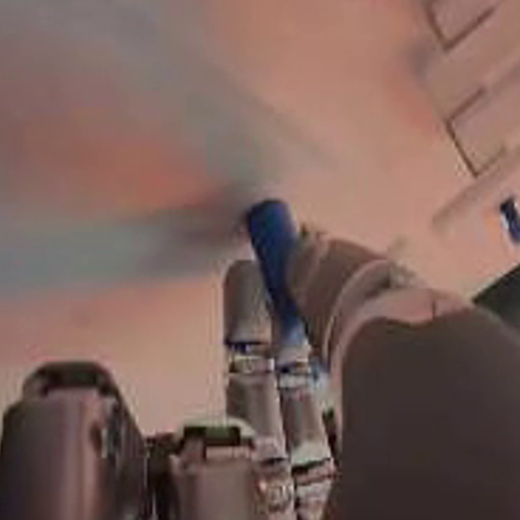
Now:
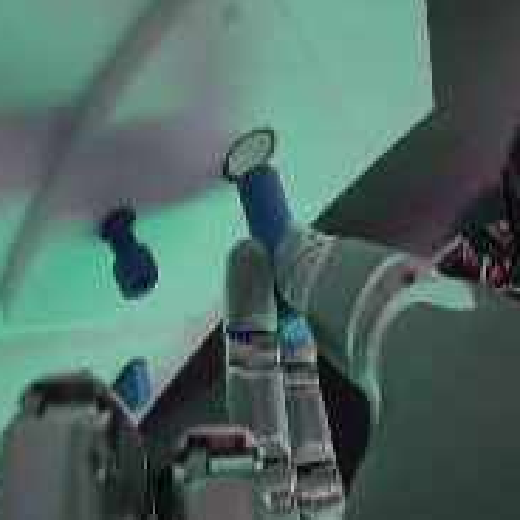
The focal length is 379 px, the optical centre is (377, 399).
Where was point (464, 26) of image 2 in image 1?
out of view
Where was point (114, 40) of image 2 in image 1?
out of view
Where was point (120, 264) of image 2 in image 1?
[511, 225]
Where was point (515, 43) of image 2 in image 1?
out of view
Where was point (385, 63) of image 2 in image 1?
out of view
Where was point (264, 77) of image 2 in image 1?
out of view
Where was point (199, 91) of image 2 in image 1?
out of view
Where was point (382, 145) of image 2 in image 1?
out of view
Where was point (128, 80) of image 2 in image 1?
out of view
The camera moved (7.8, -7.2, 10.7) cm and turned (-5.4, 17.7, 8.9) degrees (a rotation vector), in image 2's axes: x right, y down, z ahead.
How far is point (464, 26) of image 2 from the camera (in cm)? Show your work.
In image 1: out of view, so can't triangulate
Estimated depth ≈ 14.9 cm
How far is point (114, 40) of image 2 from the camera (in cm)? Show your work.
In image 1: out of view, so can't triangulate
Estimated depth ≈ 5.8 cm
